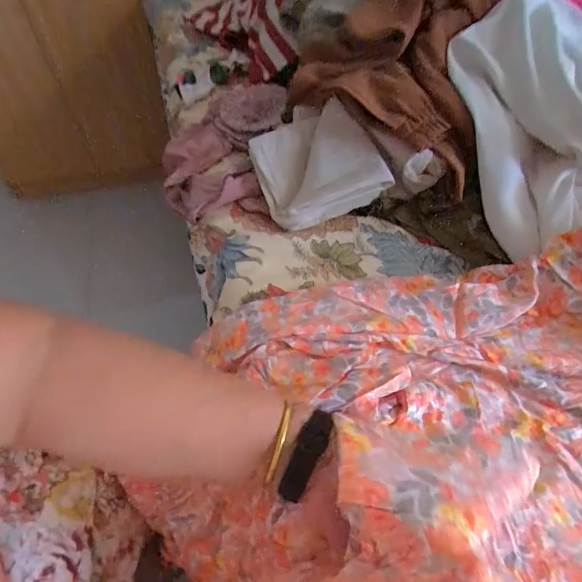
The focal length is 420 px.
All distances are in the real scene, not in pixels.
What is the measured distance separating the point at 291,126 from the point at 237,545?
0.51 m

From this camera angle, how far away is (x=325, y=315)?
0.46m

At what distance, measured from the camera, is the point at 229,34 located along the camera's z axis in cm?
84.8

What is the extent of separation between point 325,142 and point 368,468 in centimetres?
42.2

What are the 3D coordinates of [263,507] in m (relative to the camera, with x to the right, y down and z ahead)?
(-0.024, 0.187, 0.364)

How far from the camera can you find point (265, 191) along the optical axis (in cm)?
52.6

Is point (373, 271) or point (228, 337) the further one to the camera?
point (373, 271)

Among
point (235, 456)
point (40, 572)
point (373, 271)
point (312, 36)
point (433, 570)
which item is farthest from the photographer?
point (312, 36)

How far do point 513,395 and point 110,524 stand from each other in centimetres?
41.1

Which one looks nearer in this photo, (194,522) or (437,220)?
(194,522)

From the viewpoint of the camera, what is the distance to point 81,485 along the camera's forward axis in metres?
0.39

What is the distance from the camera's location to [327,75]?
1.898 feet

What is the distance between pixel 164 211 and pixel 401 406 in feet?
1.47

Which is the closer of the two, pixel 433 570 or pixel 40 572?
pixel 433 570

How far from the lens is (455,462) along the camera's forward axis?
0.27 m

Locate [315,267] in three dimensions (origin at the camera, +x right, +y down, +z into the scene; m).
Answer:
(0.030, -0.029, 0.517)

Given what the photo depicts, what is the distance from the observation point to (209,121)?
0.68 m

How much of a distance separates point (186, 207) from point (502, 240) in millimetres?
434

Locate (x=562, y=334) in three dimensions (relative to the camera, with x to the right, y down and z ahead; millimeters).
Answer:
(289, 46, 448)

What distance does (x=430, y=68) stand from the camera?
2.047 feet

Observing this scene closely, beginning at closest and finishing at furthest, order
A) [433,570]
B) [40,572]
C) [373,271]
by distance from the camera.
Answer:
1. [433,570]
2. [40,572]
3. [373,271]

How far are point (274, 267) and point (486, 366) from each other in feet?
0.84

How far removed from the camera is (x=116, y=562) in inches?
15.88
